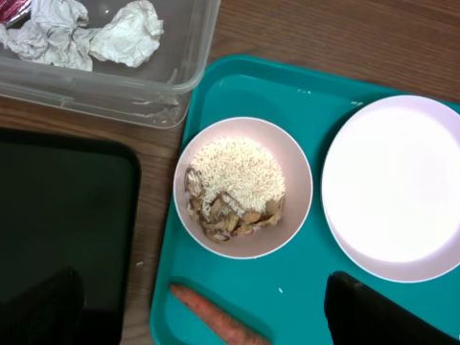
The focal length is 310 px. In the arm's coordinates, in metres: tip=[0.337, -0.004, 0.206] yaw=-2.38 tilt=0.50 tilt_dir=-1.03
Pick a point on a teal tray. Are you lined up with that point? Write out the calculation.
Teal tray: at (267, 288)
Spot straight below the gripper: (181, 220)
Error right in the image ≈ 0.089 m
Error up in the image ≈ -0.074 m
Image right, in the arm's axes = (cos(yaw), sin(yaw)) = (cos(-2.38), sin(-2.38)) = (-0.724, -0.690)
Image up, in the arm's axes = (-sin(yaw), cos(yaw)) = (0.690, -0.724)
Move = error right × image right + error up × image up = 0.089 × (-0.724, -0.690) + (-0.074) × (0.690, -0.724) = (-0.115, -0.008) m
Target = tip + move = (0.337, -0.004) + (-0.115, -0.008) = (0.222, -0.012) m
Distance to move = √((-0.115)² + (-0.008)²) = 0.115 m
Lined up (within 0.02 m)? 0.115 ≥ 0.02, so no
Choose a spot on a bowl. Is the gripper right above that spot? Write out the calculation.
Bowl: at (257, 244)
Spot straight below the gripper: (181, 220)
Error right in the image ≈ 0.068 m
Error up in the image ≈ -0.024 m
Image right, in the arm's axes = (cos(yaw), sin(yaw)) = (cos(-2.38), sin(-2.38)) = (-0.724, -0.690)
Image up, in the arm's axes = (-sin(yaw), cos(yaw)) = (0.690, -0.724)
Move = error right × image right + error up × image up = 0.068 × (-0.724, -0.690) + (-0.024) × (0.690, -0.724) = (-0.066, -0.030) m
Target = tip + move = (0.337, -0.004) + (-0.066, -0.030) = (0.271, -0.034) m
Distance to move = √((-0.066)² + (-0.030)²) = 0.072 m
Lined up (within 0.02 m)? 0.072 ≥ 0.02, so no
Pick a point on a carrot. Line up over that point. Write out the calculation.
Carrot: at (231, 331)
Spot straight below the gripper: (181, 220)
Error right in the image ≈ 0.048 m
Error up in the image ≈ -0.106 m
Image right, in the arm's axes = (cos(yaw), sin(yaw)) = (cos(-2.38), sin(-2.38)) = (-0.724, -0.690)
Image up, in the arm's axes = (-sin(yaw), cos(yaw)) = (0.690, -0.724)
Move = error right × image right + error up × image up = 0.048 × (-0.724, -0.690) + (-0.106) × (0.690, -0.724) = (-0.108, 0.044) m
Target = tip + move = (0.337, -0.004) + (-0.108, 0.044) = (0.229, 0.040) m
Distance to move = √((-0.108)² + 0.044²) = 0.117 m
Lined up before the move (within 0.02 m)? 0.117 ≥ 0.02, so no
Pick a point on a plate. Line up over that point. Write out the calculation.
Plate: at (408, 172)
Spot straight below the gripper: (181, 220)
Error right in the image ≈ 0.243 m
Error up in the image ≈ 0.045 m
Image right, in the arm's axes = (cos(yaw), sin(yaw)) = (cos(-2.38), sin(-2.38)) = (-0.724, -0.690)
Image up, in the arm's axes = (-sin(yaw), cos(yaw)) = (0.690, -0.724)
Move = error right × image right + error up × image up = 0.243 × (-0.724, -0.690) + 0.045 × (0.690, -0.724) = (-0.145, -0.200) m
Target = tip + move = (0.337, -0.004) + (-0.145, -0.200) = (0.192, -0.204) m
Distance to move = √((-0.145)² + (-0.200)²) = 0.247 m
Lined up before the move (within 0.02 m)? 0.247 ≥ 0.02, so no
